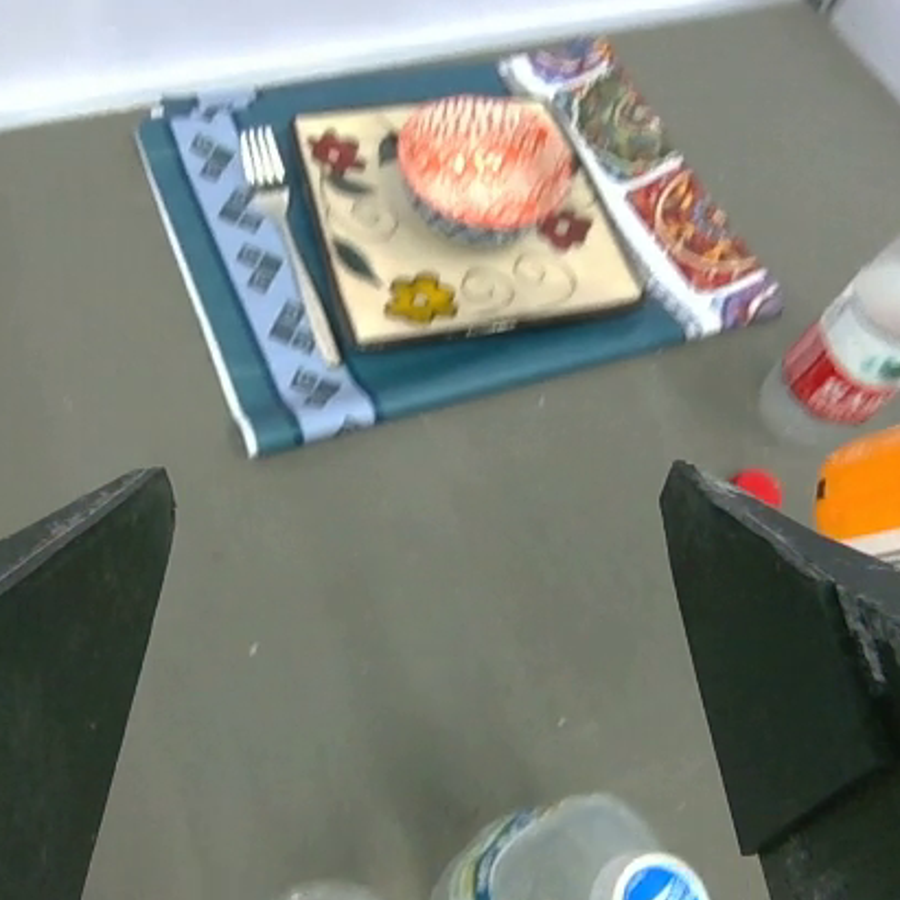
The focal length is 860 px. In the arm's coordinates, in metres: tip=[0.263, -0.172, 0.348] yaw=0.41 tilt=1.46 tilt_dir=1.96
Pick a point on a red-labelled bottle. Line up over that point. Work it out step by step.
Red-labelled bottle: pixel (887, 322)
Going straight down, the gripper lands at: (323, 785)
Offset right in the image ≈ 0.282 m
Offset up in the image ≈ 0.212 m
Image right, in the arm's axes = (cos(yaw), sin(yaw)) = (cos(0.41), sin(0.41)) = (0.917, 0.399)
Image up, in the arm's axes = (-sin(yaw), cos(yaw)) = (-0.399, 0.917)
Move = offset right × image right + offset up × image up = 0.282 × (0.917, 0.399) + 0.212 × (-0.399, 0.917) = (0.174, 0.307) m
Goal = tip + move = (0.263, -0.172) + (0.174, 0.307) = (0.437, 0.135) m
Length of the move = √(0.174² + 0.307²) = 0.353 m
Lined up before the move (within 0.02 m)? 0.353 ≥ 0.02, so no
